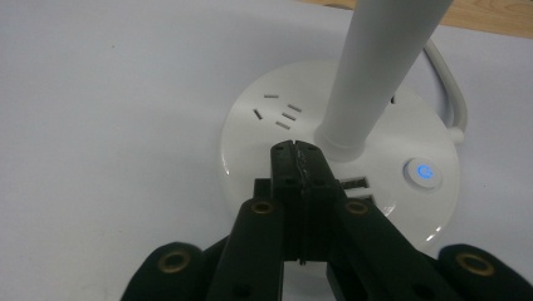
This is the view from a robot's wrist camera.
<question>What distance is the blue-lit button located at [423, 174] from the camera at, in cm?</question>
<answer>Roughly 12.3 centimetres.</answer>
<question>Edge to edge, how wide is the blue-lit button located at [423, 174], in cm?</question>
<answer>Roughly 1.6 centimetres.</answer>
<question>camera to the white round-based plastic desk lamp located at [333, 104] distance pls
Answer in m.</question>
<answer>Roughly 0.110 metres.</answer>
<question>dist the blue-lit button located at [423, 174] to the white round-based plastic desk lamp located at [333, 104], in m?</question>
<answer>Roughly 0.054 metres.</answer>
